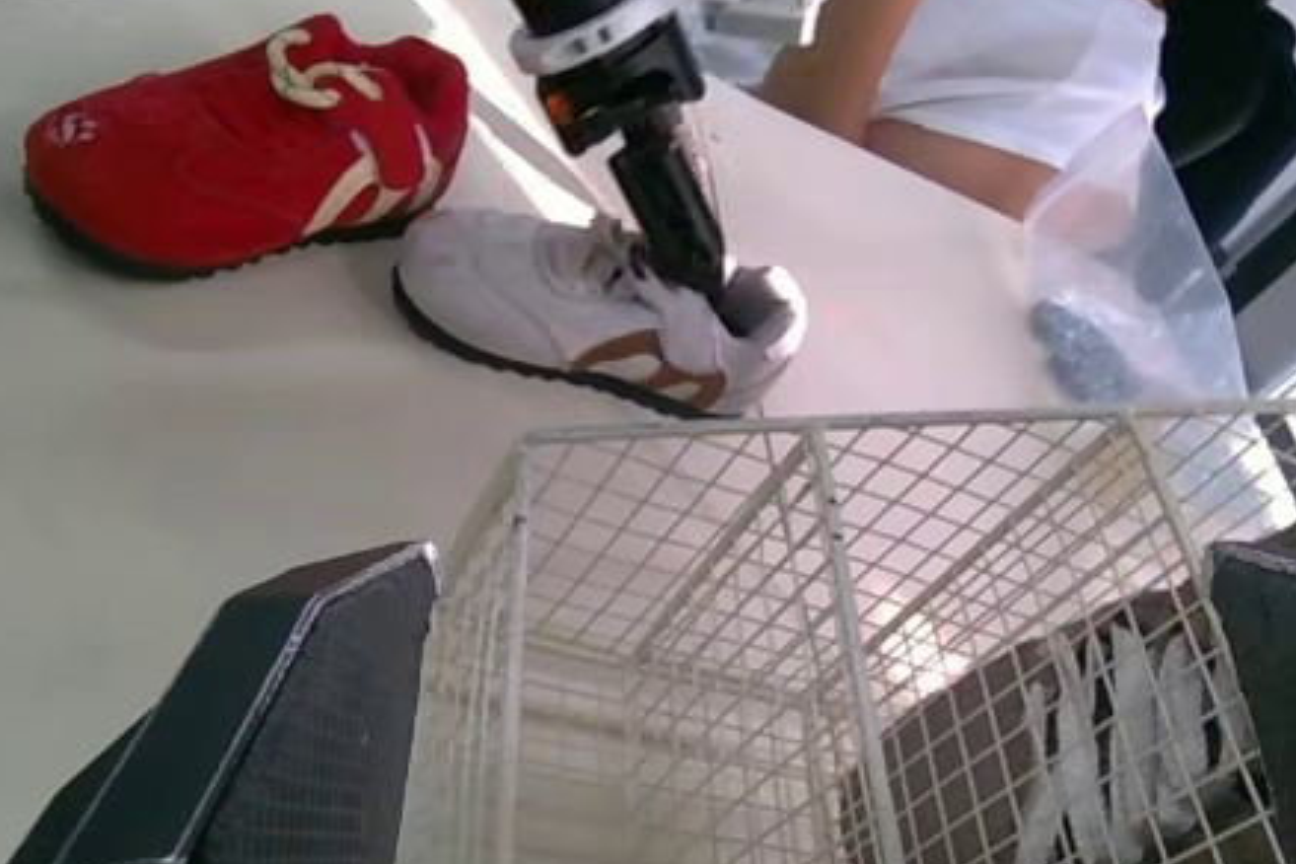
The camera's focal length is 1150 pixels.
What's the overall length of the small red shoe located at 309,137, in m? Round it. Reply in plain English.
The longest measurement of the small red shoe located at 309,137 is around 0.15 metres.

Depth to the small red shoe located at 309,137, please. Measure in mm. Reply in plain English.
The estimated depth of the small red shoe located at 309,137 from the camera is 391 millimetres.

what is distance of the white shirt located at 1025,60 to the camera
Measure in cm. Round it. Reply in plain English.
Along the camera's viewing axis, the white shirt located at 1025,60 is 85 centimetres out.

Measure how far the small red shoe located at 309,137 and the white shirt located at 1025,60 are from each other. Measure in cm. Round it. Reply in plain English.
As the crow flies, the small red shoe located at 309,137 to the white shirt located at 1025,60 is 62 centimetres.

